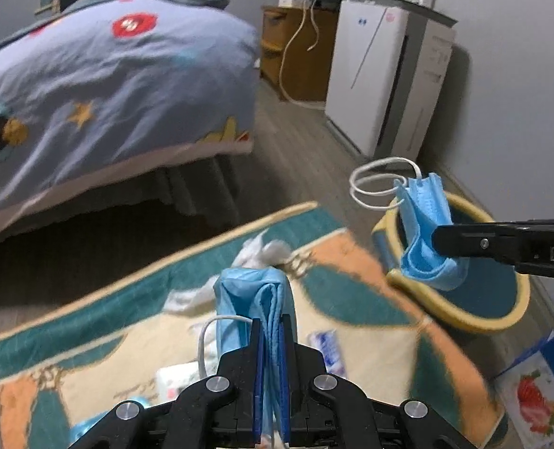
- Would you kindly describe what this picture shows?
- Black robotic grippers are handling light blue items above a patterned floor mat scattered with small packets, with a cartoon-print cover, a yellow-rimmed container and a white cabinet-like object in the background.
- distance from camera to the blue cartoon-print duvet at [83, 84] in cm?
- 33.9 centimeters
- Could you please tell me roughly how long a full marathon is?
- About 42.2 kilometres
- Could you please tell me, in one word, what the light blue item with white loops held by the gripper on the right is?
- Mask
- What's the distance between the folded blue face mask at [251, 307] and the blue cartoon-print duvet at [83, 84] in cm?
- 44.1 centimeters
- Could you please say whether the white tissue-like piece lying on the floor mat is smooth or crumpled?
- It is crumpled
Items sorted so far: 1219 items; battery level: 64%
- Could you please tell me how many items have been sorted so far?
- 1219 items
